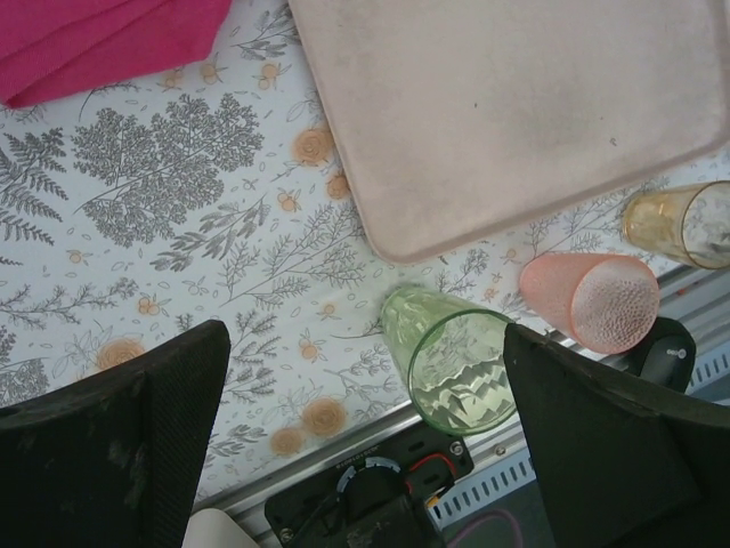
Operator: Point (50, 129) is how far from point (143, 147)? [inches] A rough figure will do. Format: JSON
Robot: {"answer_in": 3}
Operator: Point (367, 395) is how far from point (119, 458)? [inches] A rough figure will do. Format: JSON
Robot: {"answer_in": 14}
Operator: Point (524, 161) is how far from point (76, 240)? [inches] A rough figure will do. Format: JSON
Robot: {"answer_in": 15}
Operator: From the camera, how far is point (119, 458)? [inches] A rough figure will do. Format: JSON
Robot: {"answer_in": 3}
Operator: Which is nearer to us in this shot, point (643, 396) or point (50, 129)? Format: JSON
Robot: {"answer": "point (643, 396)"}
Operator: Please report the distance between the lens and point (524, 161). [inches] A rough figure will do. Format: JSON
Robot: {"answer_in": 16}
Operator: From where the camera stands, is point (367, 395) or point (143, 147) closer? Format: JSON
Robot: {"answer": "point (143, 147)"}
